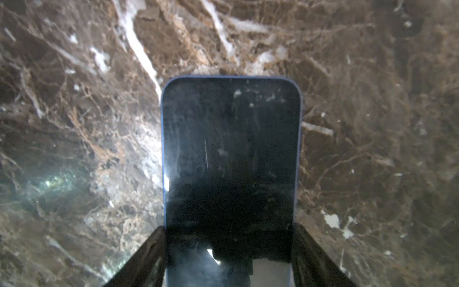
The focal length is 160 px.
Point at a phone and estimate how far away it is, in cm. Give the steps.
Pixel: (232, 120)
Edges: (163, 181), (296, 181)
Span in pixels = 296 - 163 = 133 px
Actual span ≈ 7.4 cm
Depth = focal length × actual span / span in pixels = 160 × 7.4 / 133 = 8.9 cm
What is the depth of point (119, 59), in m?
0.085
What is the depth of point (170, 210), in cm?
9.1
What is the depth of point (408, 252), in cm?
9.8
